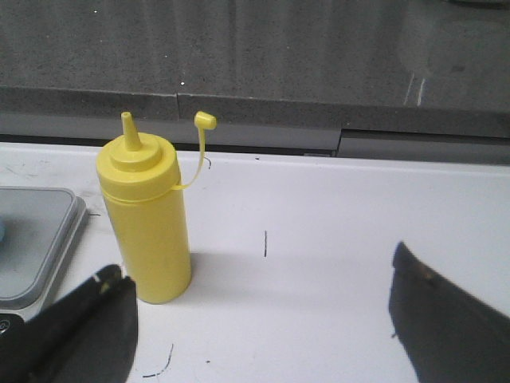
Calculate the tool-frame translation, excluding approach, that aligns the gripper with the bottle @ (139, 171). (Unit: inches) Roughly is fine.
3 inches to the left / 1 inch down
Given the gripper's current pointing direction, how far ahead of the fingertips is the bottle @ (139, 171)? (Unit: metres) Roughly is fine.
roughly 0.17 metres
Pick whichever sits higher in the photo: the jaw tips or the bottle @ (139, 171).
the bottle @ (139, 171)
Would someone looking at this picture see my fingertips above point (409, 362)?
yes
